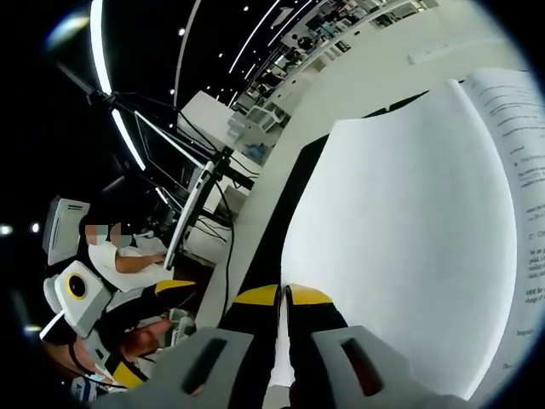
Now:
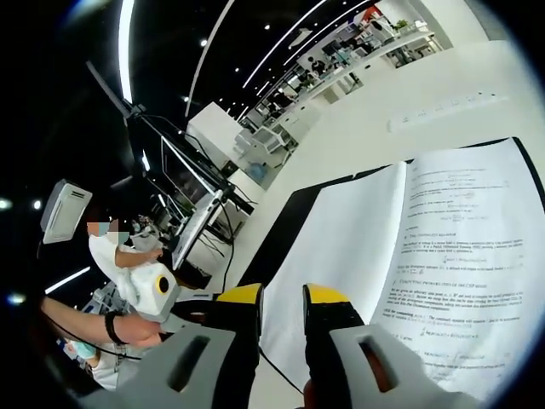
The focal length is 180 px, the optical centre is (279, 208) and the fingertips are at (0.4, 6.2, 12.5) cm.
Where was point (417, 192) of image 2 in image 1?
[496, 107]
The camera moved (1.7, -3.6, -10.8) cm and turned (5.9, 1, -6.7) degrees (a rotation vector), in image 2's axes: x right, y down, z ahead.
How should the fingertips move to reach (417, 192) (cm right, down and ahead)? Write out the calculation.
Match in image 1: (496, 107)
Lens distortion: too large to triangulate
Depth by eye ≈ 15.7 cm
Right of the camera ≈ 15.4 cm
Down from the camera ≈ -1.7 cm
Offset = (right, down, depth) - fingertips = (15.4, -1.7, 15.7) - (0.4, 6.2, 12.5) = (15.0, -7.9, 3.2) cm
Would closing now pinch that exact spot? no
